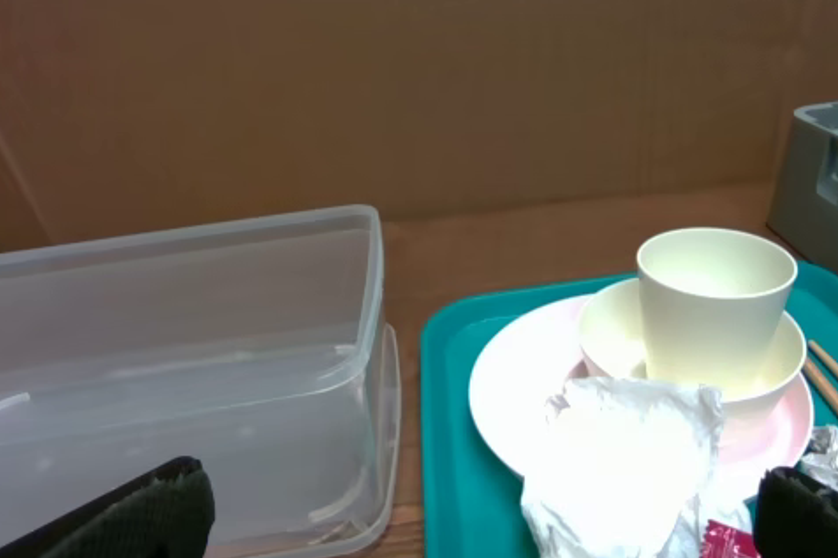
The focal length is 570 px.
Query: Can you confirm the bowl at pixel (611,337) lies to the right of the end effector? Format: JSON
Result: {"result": true}
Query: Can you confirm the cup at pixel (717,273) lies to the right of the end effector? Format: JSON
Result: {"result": true}
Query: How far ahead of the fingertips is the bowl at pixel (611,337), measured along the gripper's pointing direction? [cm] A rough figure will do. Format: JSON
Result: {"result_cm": 24}
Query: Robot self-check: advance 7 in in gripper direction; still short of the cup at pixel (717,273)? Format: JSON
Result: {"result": true}
